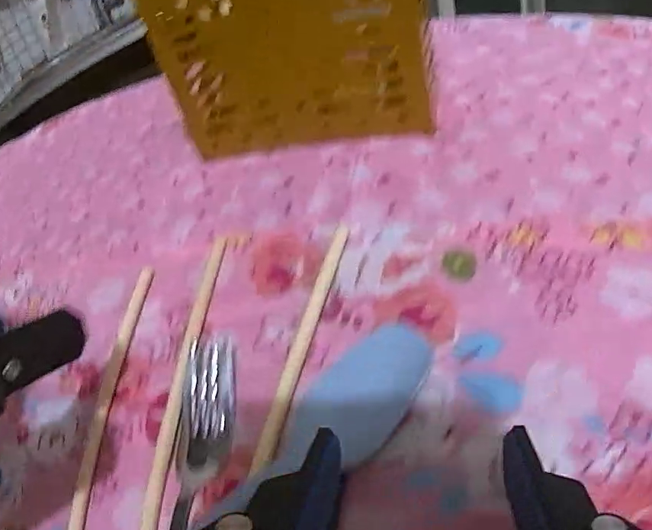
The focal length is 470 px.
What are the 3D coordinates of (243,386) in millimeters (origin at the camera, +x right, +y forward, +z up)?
(-31, 169, -44)

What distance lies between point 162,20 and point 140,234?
123mm

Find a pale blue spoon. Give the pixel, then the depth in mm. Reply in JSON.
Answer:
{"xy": [375, 389], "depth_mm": 140}

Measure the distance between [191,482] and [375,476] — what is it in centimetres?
6.6

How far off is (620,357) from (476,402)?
0.172 feet

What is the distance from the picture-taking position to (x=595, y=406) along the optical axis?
12.4 cm

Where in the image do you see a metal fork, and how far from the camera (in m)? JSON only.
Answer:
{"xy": [208, 401], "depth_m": 0.169}

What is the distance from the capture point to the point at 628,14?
0.852m

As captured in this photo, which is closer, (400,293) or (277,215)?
(400,293)

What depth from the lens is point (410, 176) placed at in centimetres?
22.5

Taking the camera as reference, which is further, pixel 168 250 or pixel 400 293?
pixel 168 250

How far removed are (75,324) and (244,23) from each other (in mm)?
169

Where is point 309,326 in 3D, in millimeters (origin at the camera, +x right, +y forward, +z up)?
(-6, 175, -23)

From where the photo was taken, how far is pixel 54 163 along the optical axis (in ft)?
1.351

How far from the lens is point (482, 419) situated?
134mm

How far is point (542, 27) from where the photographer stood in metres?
0.335

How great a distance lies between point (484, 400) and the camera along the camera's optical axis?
0.453ft

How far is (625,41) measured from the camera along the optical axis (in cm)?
29.7

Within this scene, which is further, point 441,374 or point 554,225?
point 554,225
